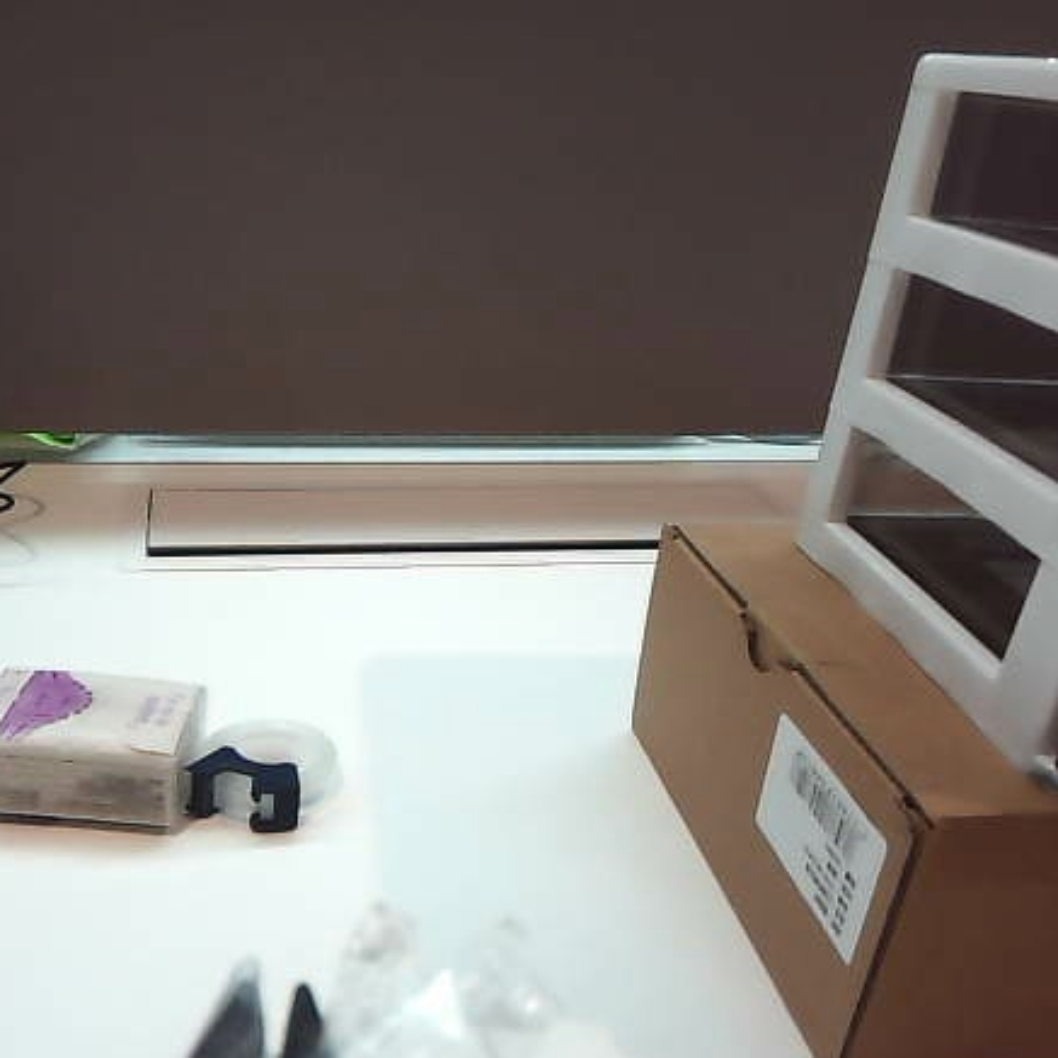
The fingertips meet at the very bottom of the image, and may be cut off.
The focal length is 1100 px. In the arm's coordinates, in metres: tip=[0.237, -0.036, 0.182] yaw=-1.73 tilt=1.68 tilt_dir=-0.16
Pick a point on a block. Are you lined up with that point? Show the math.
Block: pixel (76, 749)
Spot straight below the gripper: below the picture
Offset right in the picture ≈ -0.093 m
Offset up in the picture ≈ 0.250 m
Picture right, in the arm's axes = (cos(yaw), sin(yaw)) = (cos(-1.73), sin(-1.73)) = (-0.159, -0.987)
Picture up, in the arm's axes = (-sin(yaw), cos(yaw)) = (0.987, -0.159)
Move = offset right × picture right + offset up × picture up = -0.093 × (-0.159, -0.987) + 0.250 × (0.987, -0.159) = (0.262, 0.052) m
Target = tip + move = (0.237, -0.036) + (0.262, 0.052) = (0.499, 0.016) m
Distance to move = √(0.262² + 0.052²) = 0.267 m
Lined up (within 0.02 m)? 0.267 ≥ 0.02, so no
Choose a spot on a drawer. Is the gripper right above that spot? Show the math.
Drawer: pixel (1018, 412)
Spot straight below the gripper: below the picture
Offset right in the picture ≈ 0.188 m
Offset up in the picture ≈ 0.237 m
Picture right, in the arm's axes = (cos(yaw), sin(yaw)) = (cos(-1.73), sin(-1.73)) = (-0.159, -0.987)
Picture up, in the arm's axes = (-sin(yaw), cos(yaw)) = (0.987, -0.159)
Move = offset right × picture right + offset up × picture up = 0.188 × (-0.159, -0.987) + 0.237 × (0.987, -0.159) = (0.204, -0.223) m
Target = tip + move = (0.237, -0.036) + (0.204, -0.223) = (0.441, -0.259) m
Distance to move = √(0.204² + (-0.223)²) = 0.302 m
Lined up (within 0.02 m)? 0.302 ≥ 0.02, so no
